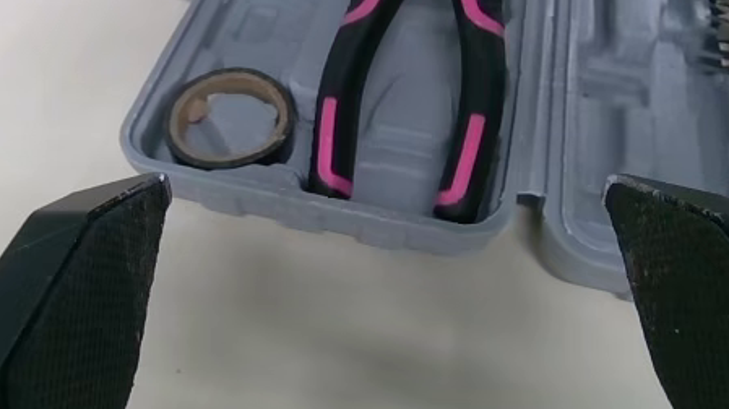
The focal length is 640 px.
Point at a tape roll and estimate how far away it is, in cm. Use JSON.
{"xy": [189, 109], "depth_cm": 21.5}
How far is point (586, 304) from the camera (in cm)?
17.8
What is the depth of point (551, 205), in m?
0.177
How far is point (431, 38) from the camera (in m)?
0.237
